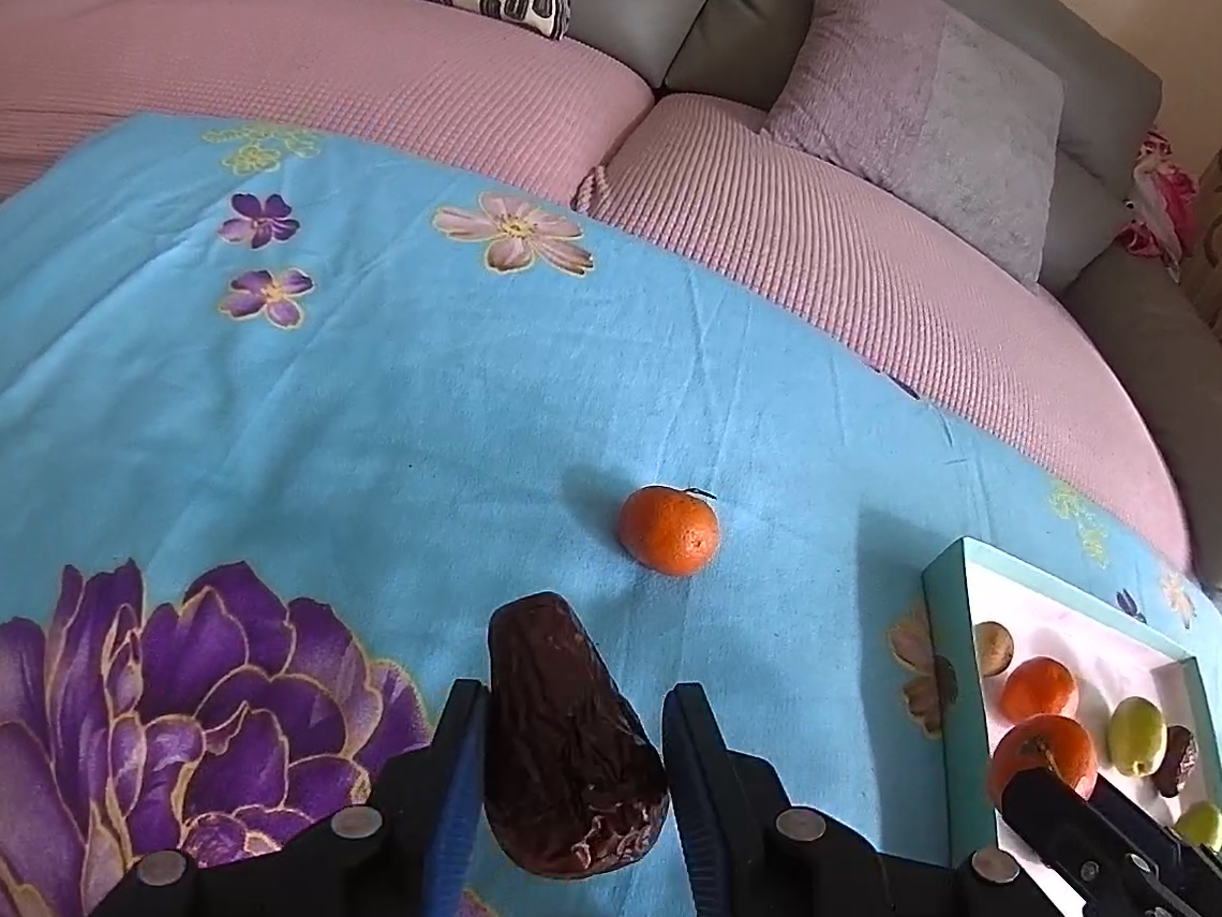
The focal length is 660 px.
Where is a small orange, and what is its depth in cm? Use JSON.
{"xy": [668, 527], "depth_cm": 22.3}
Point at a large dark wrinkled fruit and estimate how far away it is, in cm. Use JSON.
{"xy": [579, 802], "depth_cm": 10.0}
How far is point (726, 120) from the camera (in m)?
0.640
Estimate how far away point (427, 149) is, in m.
0.401
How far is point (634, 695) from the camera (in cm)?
20.7
